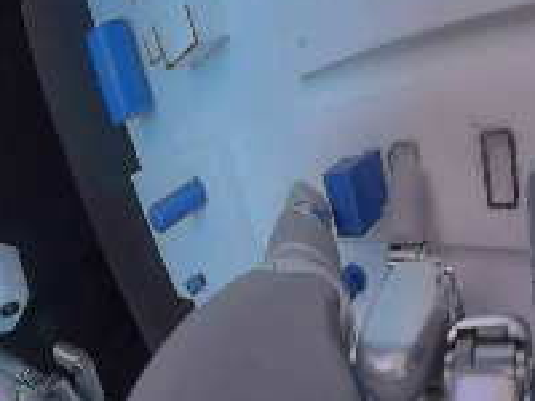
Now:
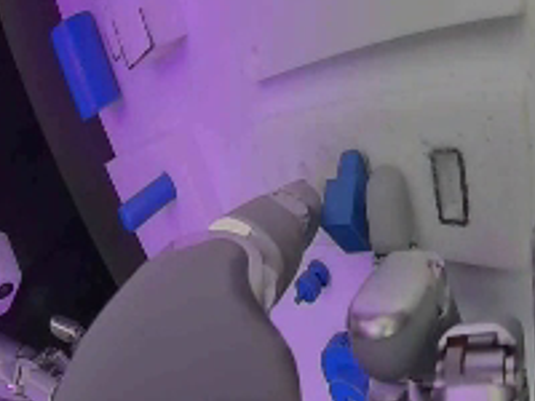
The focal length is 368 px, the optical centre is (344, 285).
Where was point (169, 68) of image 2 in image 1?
[208, 70]
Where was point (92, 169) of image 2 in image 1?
[115, 184]
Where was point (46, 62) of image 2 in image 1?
[74, 76]
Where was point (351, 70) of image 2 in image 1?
[400, 61]
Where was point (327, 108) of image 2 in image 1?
[375, 98]
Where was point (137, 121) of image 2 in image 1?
[168, 129]
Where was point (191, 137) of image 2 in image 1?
[226, 141]
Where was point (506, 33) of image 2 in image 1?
out of view
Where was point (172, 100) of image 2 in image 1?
[208, 103]
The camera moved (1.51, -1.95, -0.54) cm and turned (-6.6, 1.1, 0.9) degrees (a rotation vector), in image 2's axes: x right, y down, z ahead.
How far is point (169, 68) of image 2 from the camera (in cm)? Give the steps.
In image 1: (208, 70)
Lens distortion: too large to triangulate
Depth: about 17.8 cm
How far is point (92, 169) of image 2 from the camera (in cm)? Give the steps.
In image 1: (115, 184)
Lens distortion: too large to triangulate
Depth: about 31.9 cm
